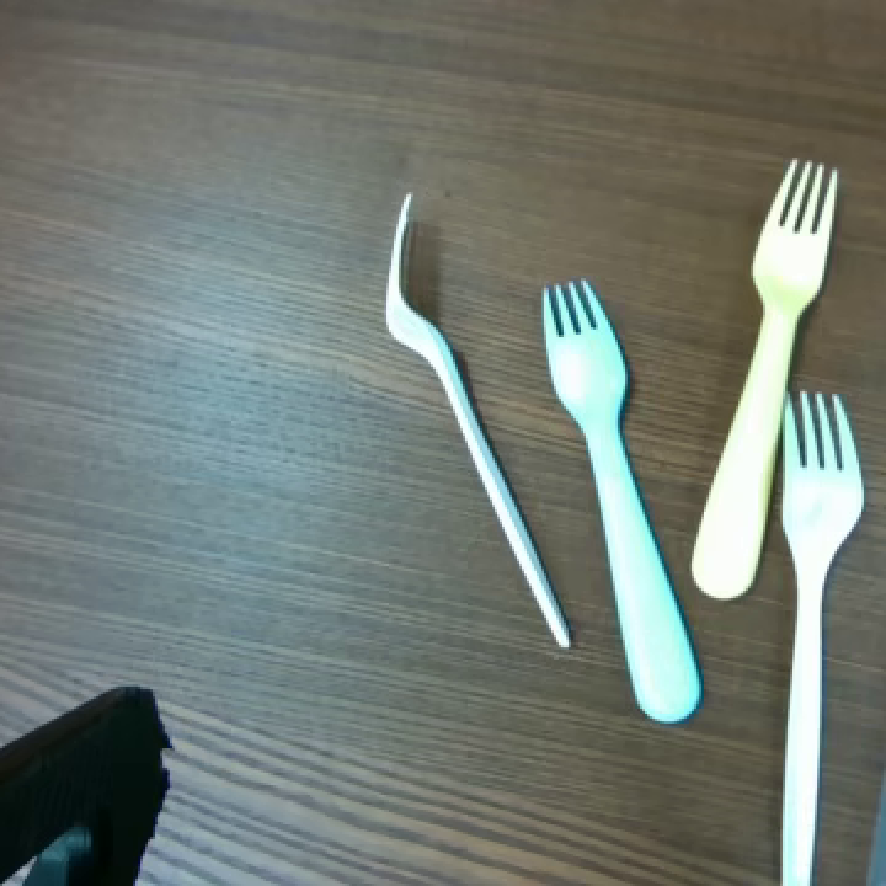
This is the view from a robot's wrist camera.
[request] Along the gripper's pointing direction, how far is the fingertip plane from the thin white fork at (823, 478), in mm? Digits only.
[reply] 165
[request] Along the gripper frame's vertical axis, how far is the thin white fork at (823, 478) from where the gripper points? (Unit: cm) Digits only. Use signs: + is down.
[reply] 5.5
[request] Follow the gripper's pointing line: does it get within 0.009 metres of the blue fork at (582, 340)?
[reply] no
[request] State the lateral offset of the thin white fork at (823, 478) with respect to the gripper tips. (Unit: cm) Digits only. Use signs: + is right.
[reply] 9.3
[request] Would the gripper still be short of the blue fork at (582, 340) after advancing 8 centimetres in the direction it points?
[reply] yes
